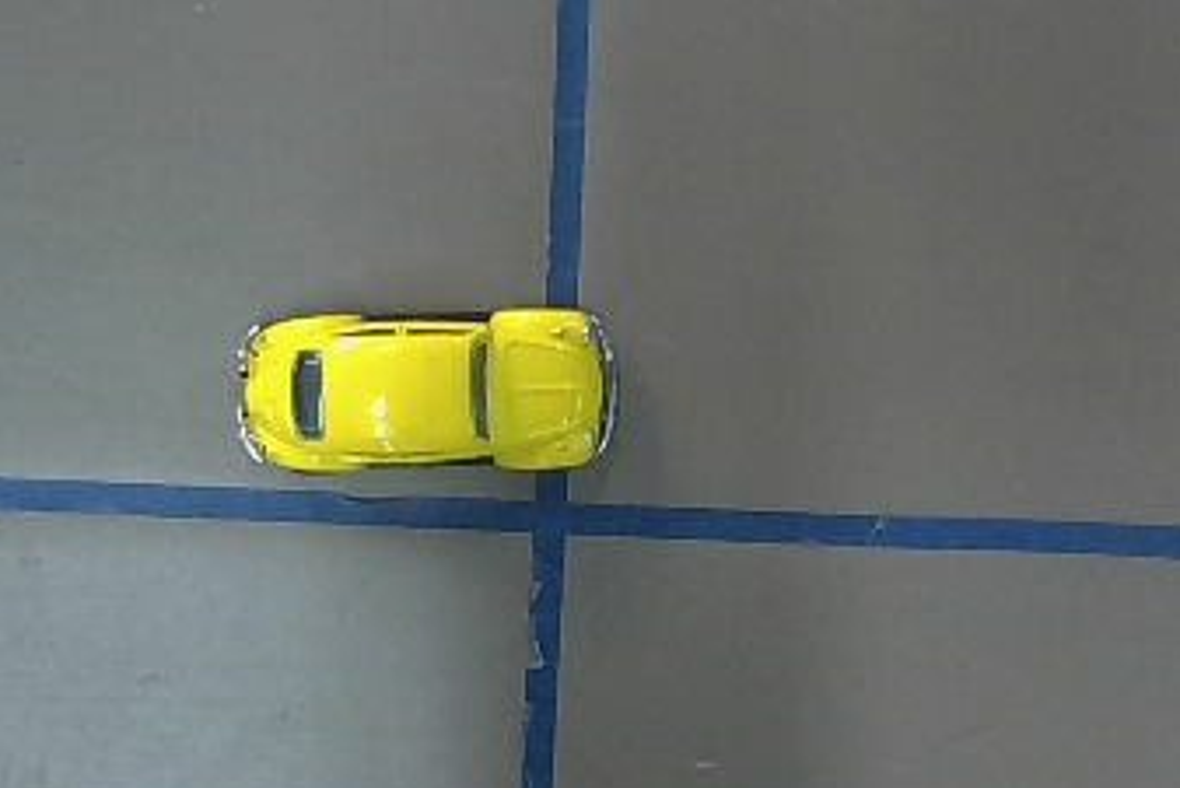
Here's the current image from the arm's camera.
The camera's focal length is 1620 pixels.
Give the depth of the yellow beetle car relative to the camera. Answer in inches.
Answer:
About 18.3 inches from the camera.
In the real world, how wide is the yellow beetle car, in inches?
Answer:
1.7 inches wide.
